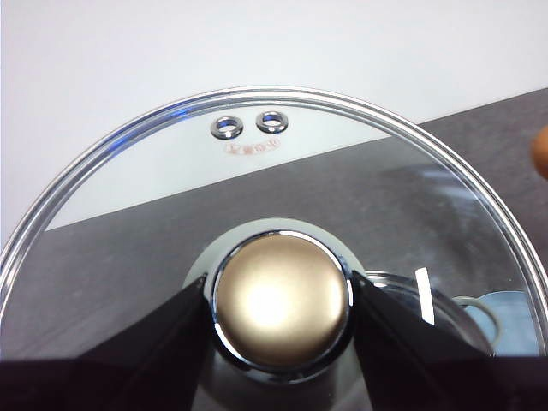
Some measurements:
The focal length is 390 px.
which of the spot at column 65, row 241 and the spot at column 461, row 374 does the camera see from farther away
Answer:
spot at column 65, row 241
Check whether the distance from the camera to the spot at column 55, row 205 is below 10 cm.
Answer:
nope
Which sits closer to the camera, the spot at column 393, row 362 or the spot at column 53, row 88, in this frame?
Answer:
spot at column 393, row 362
